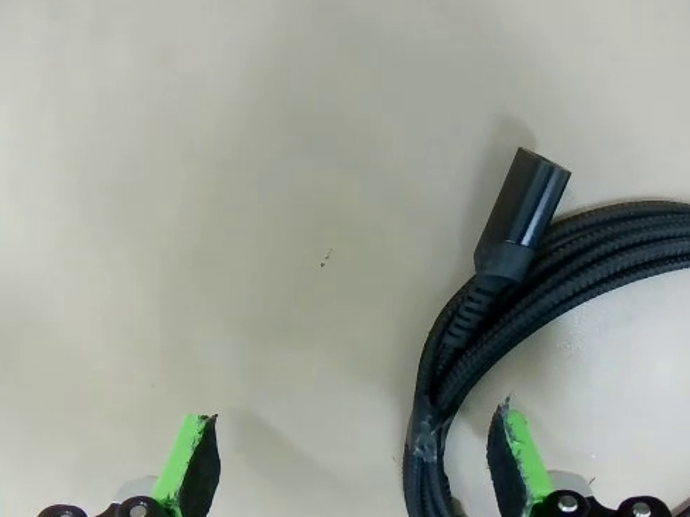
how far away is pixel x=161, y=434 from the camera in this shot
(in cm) The depth is 16.9 cm.
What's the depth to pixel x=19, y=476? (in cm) The camera is 18.9 cm from pixel x=19, y=476.
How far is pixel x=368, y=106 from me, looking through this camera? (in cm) That's 12.6 cm.
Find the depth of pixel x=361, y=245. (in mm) I'd estimate 139 mm.
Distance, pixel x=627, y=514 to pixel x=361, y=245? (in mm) Around 95 mm.
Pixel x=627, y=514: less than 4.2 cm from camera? Nope.
